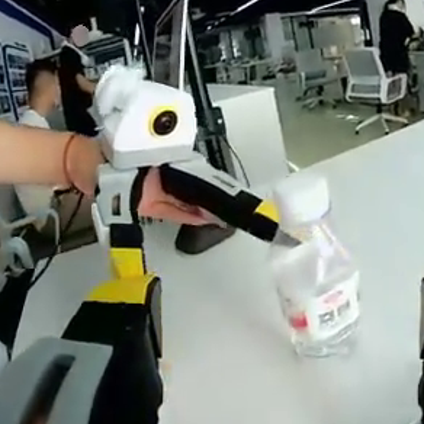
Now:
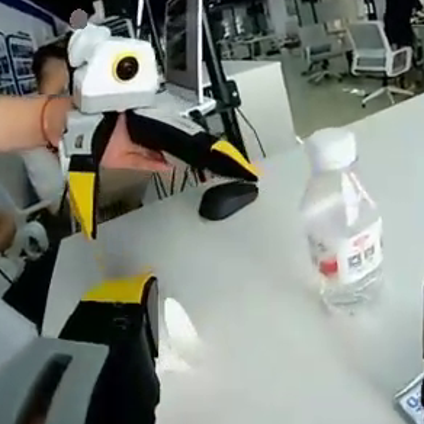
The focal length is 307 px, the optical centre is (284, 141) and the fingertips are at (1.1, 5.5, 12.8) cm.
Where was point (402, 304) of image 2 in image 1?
[381, 356]
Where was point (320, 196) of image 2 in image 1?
[290, 245]
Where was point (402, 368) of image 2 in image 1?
out of view
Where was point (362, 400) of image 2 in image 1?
out of view
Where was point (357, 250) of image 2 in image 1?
[329, 307]
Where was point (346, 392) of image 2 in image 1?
out of view
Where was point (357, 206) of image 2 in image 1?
[329, 261]
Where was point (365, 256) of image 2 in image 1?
[338, 312]
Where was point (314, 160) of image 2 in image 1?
[280, 209]
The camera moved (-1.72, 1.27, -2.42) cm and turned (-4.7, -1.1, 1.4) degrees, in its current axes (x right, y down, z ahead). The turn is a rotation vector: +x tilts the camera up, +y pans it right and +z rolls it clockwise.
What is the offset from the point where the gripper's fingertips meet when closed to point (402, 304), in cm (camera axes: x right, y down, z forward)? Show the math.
Match in image 1: (381, 356)
Lens distortion: too large to triangulate
Depth by eye ≈ 24.3 cm
Right of the camera ≈ 11.1 cm
Down from the camera ≈ 15.2 cm
From the fingertips = (right, down, depth) - fingertips = (11.1, 15.2, 24.3) - (1.1, 5.5, 12.8) = (10.0, 9.7, 11.5) cm
Between the fingers? no
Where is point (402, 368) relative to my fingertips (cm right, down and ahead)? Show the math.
Match in image 1: out of view, so can't triangulate
Depth by eye ≈ 18.2 cm
Right of the camera ≈ 9.5 cm
Down from the camera ≈ 18.2 cm
From the fingertips = (right, down, depth) - fingertips = (9.5, 18.2, 18.2) - (1.1, 5.5, 12.8) = (8.4, 12.7, 5.4) cm
Between the fingers? no
